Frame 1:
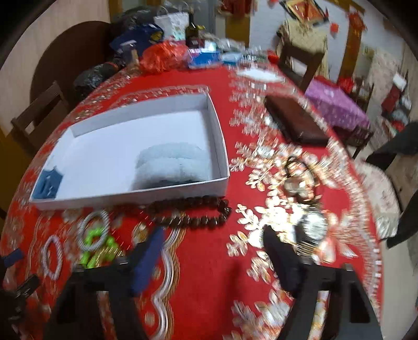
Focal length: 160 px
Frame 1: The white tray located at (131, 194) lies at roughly 15.3 centimetres from the camera.
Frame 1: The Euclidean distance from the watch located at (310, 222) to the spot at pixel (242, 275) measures 9.2 centimetres.
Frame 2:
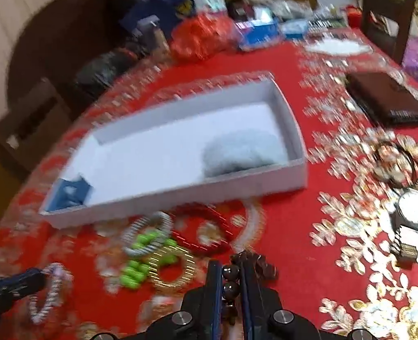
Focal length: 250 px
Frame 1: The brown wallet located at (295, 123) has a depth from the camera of 24.2 centimetres.
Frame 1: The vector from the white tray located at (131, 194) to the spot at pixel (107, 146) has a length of 15.9 centimetres.
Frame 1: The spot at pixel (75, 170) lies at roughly 21.5 centimetres from the camera.
